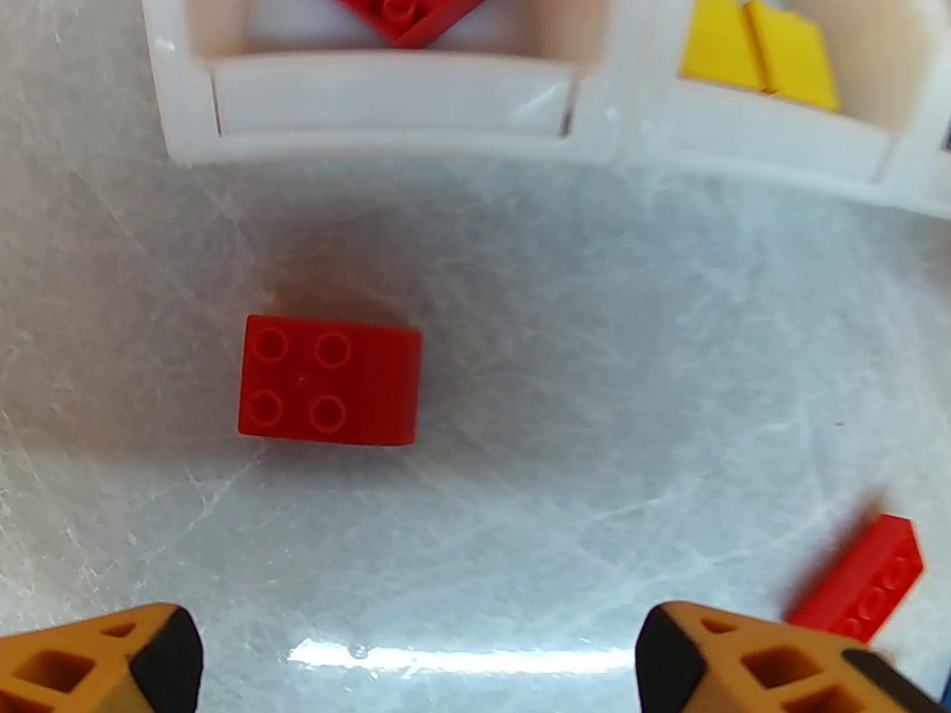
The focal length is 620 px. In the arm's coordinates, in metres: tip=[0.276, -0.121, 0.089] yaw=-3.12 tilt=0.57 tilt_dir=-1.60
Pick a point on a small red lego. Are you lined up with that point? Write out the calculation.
Small red lego: at (318, 381)
Spot straight below the gripper: (360, 513)
Error right in the image: about -0.011 m
Error up in the image: about 0.038 m
Image right, in the arm's axes = (cos(yaw), sin(yaw)) = (cos(-3.12), sin(-3.12)) = (-1.000, -0.022)
Image up, in the arm's axes = (-sin(yaw), cos(yaw)) = (0.022, -1.000)
Move = error right * image right + error up * image up = -0.011 * (-1.000, -0.022) + 0.038 * (0.022, -1.000) = (0.012, -0.038) m
New position = tip + move = (0.276, -0.121) + (0.012, -0.038) = (0.288, -0.159) m
Distance to move = sqrt(0.012^2 + (-0.038)^2) = 0.040 m
Lined up (within 0.02 m)? 0.040 >= 0.02, so no
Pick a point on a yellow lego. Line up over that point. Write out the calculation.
Yellow lego: at (790, 47)
Spot straight below the gripper: (360, 513)
Error right in the image: about 0.140 m
Error up in the image: about 0.147 m
Image right, in the arm's axes = (cos(yaw), sin(yaw)) = (cos(-3.12), sin(-3.12)) = (-1.000, -0.022)
Image up, in the arm's axes = (-sin(yaw), cos(yaw)) = (0.022, -1.000)
Move = error right * image right + error up * image up = 0.140 * (-1.000, -0.022) + 0.147 * (0.022, -1.000) = (-0.137, -0.150) m
New position = tip + move = (0.276, -0.121) + (-0.137, -0.150) = (0.139, -0.271) m
Distance to move = sqrt((-0.137)^2 + (-0.150)^2) = 0.203 m
Lined up before the move (within 0.02 m)? 0.203 >= 0.02, so no
